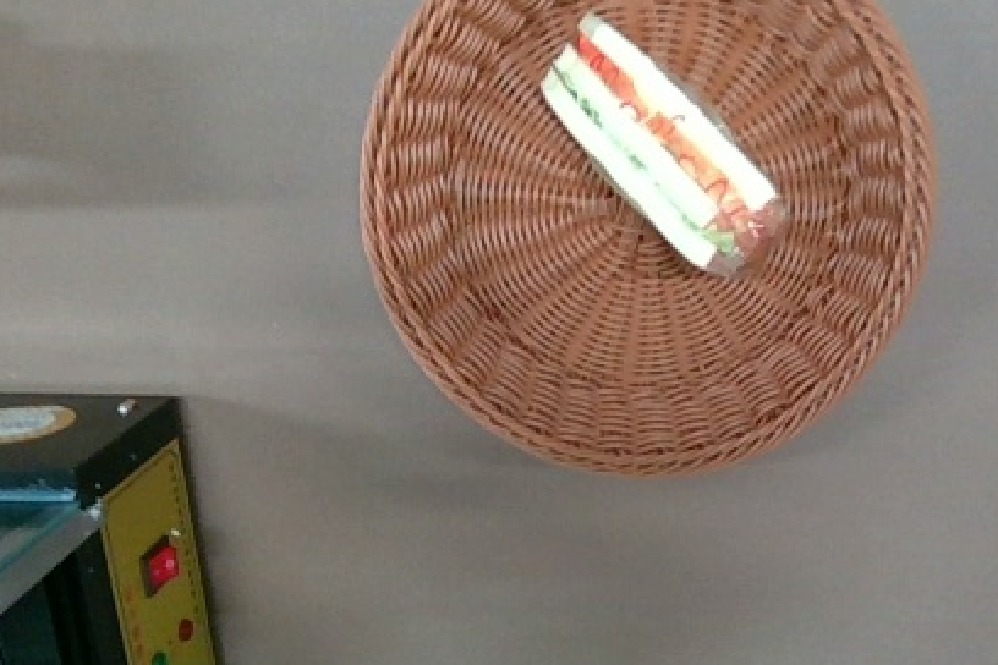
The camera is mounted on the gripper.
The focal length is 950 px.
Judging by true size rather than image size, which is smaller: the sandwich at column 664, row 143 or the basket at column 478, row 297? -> The sandwich.
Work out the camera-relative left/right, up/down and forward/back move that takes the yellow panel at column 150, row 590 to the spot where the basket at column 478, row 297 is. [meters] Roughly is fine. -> Right 0.18 meters, then up 0.17 meters, then forward 0.01 meters.
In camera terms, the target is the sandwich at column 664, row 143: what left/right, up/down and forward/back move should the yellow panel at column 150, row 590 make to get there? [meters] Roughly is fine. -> Right 0.29 meters, then up 0.22 meters, then back 0.10 meters.
